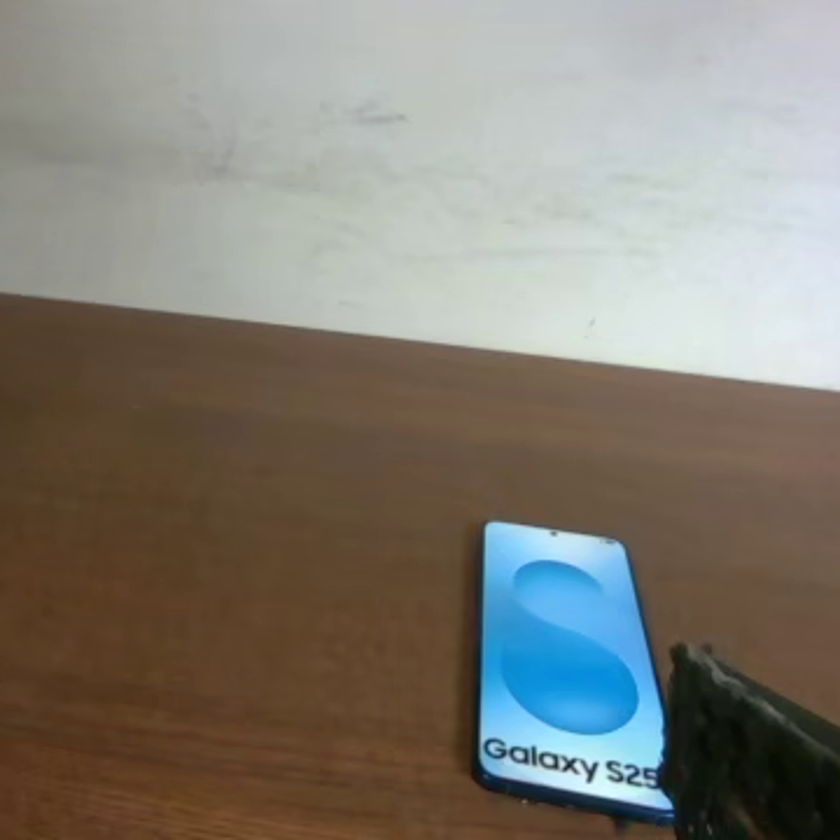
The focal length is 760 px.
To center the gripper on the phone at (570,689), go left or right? right
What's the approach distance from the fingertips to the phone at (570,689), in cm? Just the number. 16.0
